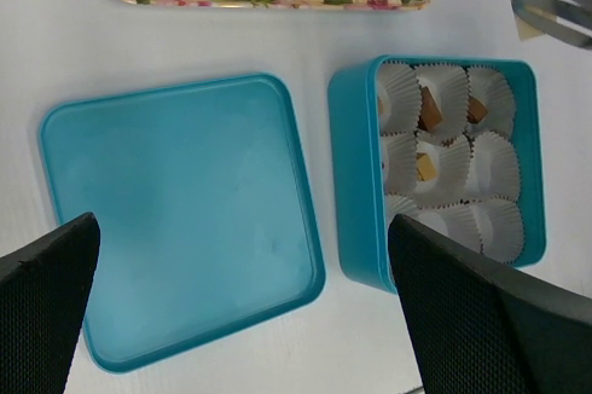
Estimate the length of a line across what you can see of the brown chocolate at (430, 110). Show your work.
Actual span ≈ 3.2 cm
Edge pixels: (429, 132), (432, 97)
Span in the image = √((432 - 429)² + (132 - 97)²) = 35 px
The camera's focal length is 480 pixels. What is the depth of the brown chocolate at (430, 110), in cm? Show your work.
Distance from the camera = focal length × actual span / span in the image = 480 × 3.2 / 35 = 43.9 cm
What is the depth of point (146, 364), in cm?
32.8
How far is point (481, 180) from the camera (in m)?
0.440
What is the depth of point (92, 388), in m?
0.319
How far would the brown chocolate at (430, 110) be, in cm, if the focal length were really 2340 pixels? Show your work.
Distance from the camera = focal length × actual span / span in the image = 2340 × 3.2 / 35 = 213.9 cm
